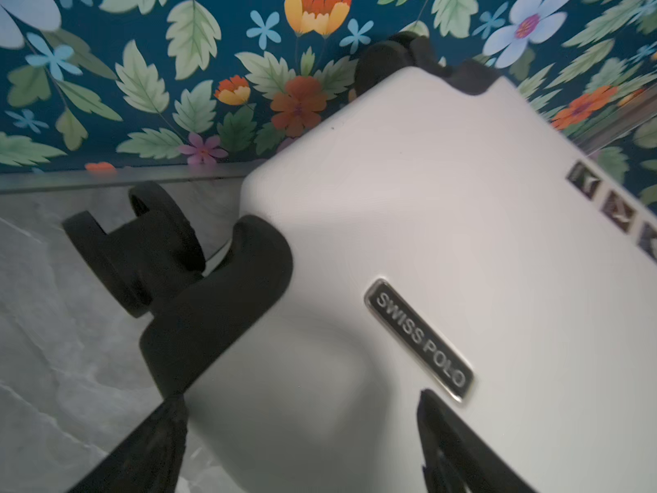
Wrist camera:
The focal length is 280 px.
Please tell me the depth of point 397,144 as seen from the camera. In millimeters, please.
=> 155
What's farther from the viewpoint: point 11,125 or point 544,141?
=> point 11,125
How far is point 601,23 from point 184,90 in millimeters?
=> 486
